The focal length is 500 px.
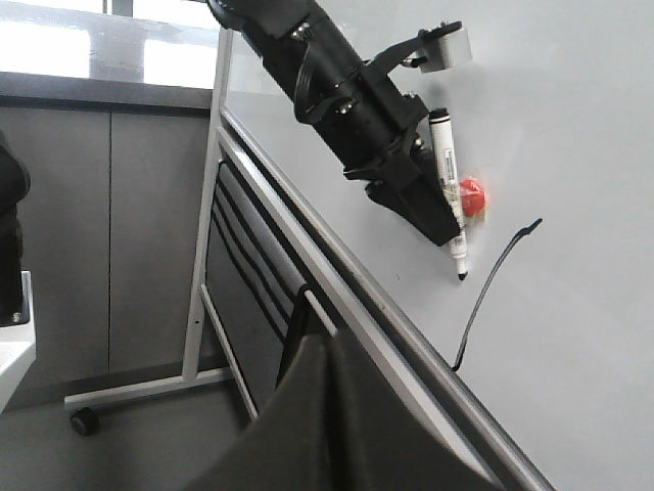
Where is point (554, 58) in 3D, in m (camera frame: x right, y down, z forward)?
(0.143, -0.112, 0.322)

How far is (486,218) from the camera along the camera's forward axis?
379 millimetres

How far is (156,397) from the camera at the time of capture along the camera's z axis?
1.359 m

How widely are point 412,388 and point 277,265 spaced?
0.336 m

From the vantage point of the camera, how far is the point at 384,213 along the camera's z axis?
1.618 ft

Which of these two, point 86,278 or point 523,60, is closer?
point 523,60

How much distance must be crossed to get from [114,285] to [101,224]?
16.6cm

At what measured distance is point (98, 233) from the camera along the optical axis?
41.32 inches

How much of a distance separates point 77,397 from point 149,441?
0.212 metres

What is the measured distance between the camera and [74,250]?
1.046 metres

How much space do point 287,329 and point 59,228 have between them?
0.580 meters

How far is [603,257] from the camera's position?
30.2 centimetres

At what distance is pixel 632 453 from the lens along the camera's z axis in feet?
0.963

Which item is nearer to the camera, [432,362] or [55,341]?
[432,362]

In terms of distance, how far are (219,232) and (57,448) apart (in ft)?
2.292

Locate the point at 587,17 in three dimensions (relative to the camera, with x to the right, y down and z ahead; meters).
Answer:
(0.153, -0.129, 0.301)

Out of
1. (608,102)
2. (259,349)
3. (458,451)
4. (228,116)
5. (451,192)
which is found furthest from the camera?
(228,116)

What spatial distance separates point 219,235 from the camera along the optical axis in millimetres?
1006

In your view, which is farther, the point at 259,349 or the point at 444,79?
the point at 259,349

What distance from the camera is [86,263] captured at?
42.32 inches

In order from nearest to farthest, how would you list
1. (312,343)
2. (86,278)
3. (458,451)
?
(312,343)
(458,451)
(86,278)

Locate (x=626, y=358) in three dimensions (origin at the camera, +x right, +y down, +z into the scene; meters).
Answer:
(0.172, 0.072, 0.293)

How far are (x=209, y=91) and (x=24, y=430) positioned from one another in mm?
936
